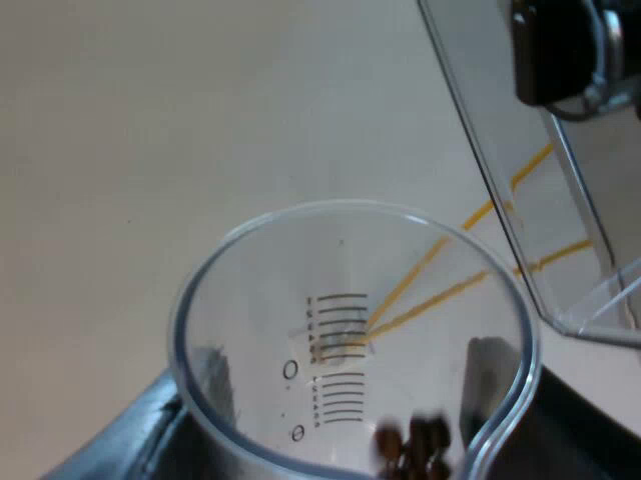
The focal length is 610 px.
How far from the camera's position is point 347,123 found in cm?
84.8

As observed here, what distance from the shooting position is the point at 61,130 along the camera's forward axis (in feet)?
2.205

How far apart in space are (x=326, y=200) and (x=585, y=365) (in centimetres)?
43.5

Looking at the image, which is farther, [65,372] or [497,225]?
[497,225]

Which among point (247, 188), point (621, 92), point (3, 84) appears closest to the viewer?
point (621, 92)

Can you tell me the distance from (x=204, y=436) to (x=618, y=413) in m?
0.898

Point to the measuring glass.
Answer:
(347,290)

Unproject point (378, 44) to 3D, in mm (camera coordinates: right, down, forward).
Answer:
(70, -300, 865)

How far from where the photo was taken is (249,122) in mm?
795

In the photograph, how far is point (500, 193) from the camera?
0.862 m

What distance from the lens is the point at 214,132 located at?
2.502ft

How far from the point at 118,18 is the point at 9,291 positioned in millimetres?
329

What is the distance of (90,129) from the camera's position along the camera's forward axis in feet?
2.248

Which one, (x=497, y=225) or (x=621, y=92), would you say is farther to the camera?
(x=497, y=225)

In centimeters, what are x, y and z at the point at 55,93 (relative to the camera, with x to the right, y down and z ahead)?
(-29.9, -17.8, 67.1)

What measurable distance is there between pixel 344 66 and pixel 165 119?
26.8cm

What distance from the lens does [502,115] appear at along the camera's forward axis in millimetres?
859

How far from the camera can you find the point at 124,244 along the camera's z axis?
711mm
